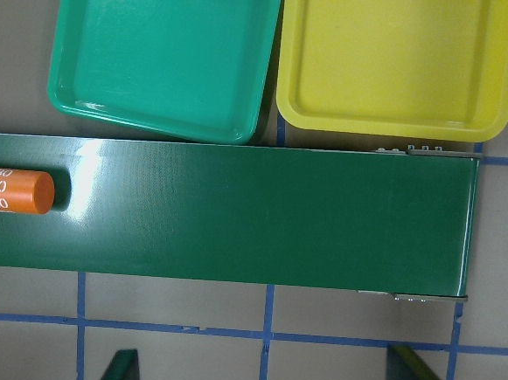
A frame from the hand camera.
From the wrist camera, does the green tray near (x=174, y=67) show up left or right of the gripper?
left
Work out whether, in its camera frame, the gripper shifts up or down to point straight at the green tray near (x=174, y=67).
up
Tell me the distance from the viewpoint to the green tray near (x=174, y=67). (in millimetres)
495
